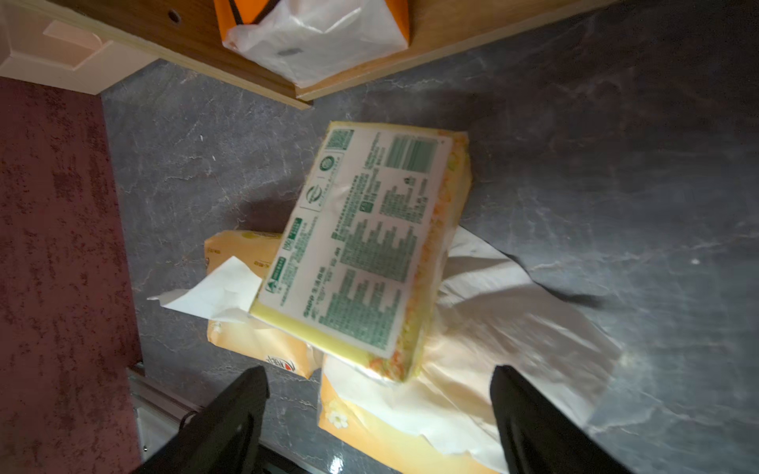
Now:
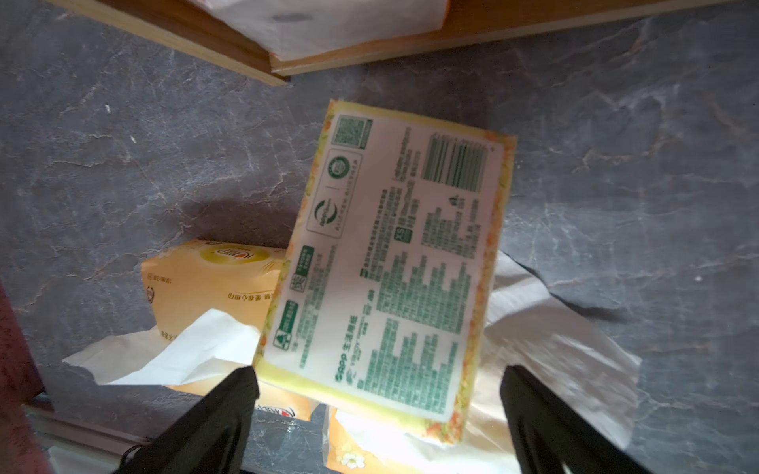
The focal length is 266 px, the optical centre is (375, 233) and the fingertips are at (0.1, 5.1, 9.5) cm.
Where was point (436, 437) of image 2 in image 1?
[378, 370]
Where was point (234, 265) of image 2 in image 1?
[261, 240]
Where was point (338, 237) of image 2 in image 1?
[319, 211]
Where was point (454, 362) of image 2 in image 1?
[397, 307]
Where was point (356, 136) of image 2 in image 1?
[341, 142]
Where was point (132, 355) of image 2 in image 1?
[183, 291]
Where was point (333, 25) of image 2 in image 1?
[319, 55]
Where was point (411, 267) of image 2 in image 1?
[369, 230]
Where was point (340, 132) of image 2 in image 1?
[331, 140]
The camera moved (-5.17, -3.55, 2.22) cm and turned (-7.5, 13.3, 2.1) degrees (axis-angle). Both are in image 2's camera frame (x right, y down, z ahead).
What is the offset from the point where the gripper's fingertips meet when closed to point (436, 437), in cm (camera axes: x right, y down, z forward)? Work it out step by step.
Same point in image 1: (378, 370)
Lens distortion: small
Corrected for the turn = (378, 370) rotated by (7.5, -13.3, -2.1) degrees = (321, 332)
Disparity in x = 321 - 436 = -115 px
Pixels from centre = 321 - 375 = -54 px
Depth = (focal length · move right - pixels from centre · move ahead) / disparity = (266 · (-5.17) - (-54) · 2.22) / (-115) = (-1375.22 - (-119.88)) / (-115) = -1255.34 / (-115) = 10.9 cm
Right of the camera ≈ 2.6 cm
Down from the camera ≈ 7.8 cm
Offset = (right, down, depth) - fingertips = (2.6, 7.8, 10.9) - (0.1, 5.1, 9.5) = (2.5, 2.7, 1.4) cm
Would the fingertips close on that exact spot? no
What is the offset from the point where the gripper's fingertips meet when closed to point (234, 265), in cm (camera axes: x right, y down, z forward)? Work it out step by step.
Same point in image 1: (261, 240)
Lens distortion: small
Corrected for the turn = (261, 240) rotated by (7.5, -13.3, -2.1) degrees = (177, 209)
Disparity in x = 177 - 234 = -57 px
Pixels from centre = 177 - 375 = -198 px
Depth = (focal length · move right - pixels from centre · move ahead) / disparity = (266 · (-5.17) - (-198) · 2.22) / (-57) = (-1375.22 - (-439.56)) / (-57) = -935.66 / (-57) = 16.4 cm
Right of the camera = (x - centre x) · depth / focal length = (234 - 375) · 16.4 / 266 = -8.7 cm
Down from the camera = (y - centre y) · depth / focal length = (265 - 233) · 16.4 / 266 = 2.0 cm
Offset = (right, down, depth) - fingertips = (-8.7, 2.0, 16.4) - (0.1, 5.1, 9.5) = (-8.8, -3.1, 6.9) cm
Would the fingertips close on that exact spot? no
